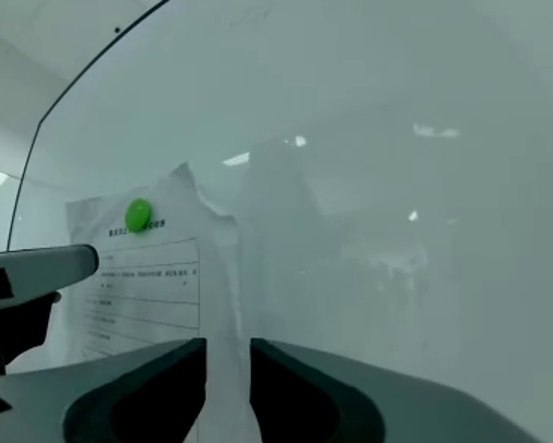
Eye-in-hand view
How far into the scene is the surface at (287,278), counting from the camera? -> The distance from the camera to the surface at (287,278) comes out to 0.124 metres.
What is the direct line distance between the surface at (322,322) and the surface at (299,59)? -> The distance from the surface at (322,322) to the surface at (299,59) is 0.184 metres.
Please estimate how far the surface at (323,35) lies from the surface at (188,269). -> The distance from the surface at (323,35) to the surface at (188,269) is 0.212 metres.
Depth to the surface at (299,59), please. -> The distance from the camera to the surface at (299,59) comes out to 0.160 metres.
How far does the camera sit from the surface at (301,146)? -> The range from the camera to the surface at (301,146) is 0.142 metres.
